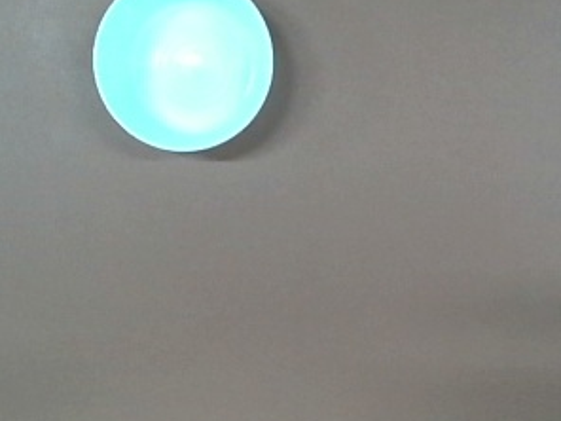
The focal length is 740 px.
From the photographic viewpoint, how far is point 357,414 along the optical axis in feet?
1.776

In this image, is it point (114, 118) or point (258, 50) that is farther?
point (114, 118)

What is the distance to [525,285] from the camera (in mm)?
526

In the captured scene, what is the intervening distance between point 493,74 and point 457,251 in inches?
5.10

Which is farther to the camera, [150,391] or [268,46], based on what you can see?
[150,391]

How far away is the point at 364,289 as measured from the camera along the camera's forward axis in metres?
0.535

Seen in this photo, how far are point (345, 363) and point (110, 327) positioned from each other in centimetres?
17.6

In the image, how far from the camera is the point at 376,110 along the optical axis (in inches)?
20.67

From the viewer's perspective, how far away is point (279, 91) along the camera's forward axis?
0.528 metres

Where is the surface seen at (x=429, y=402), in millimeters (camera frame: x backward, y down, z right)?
(-537, 142, 110)

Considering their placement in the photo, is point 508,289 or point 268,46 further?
point 508,289

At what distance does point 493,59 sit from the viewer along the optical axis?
0.516 metres

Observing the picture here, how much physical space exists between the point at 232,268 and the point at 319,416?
5.01 inches

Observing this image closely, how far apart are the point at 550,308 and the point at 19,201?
1.300 ft

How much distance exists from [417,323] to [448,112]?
0.507ft

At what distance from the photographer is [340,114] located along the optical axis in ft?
1.729

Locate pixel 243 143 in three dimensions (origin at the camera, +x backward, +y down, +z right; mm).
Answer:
(-533, -49, -26)

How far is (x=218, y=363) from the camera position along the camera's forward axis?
1.794 feet

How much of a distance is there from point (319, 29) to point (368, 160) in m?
0.100

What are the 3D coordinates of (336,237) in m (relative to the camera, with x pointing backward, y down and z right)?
(-0.534, 0.020, 0.041)

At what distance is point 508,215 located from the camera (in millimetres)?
524
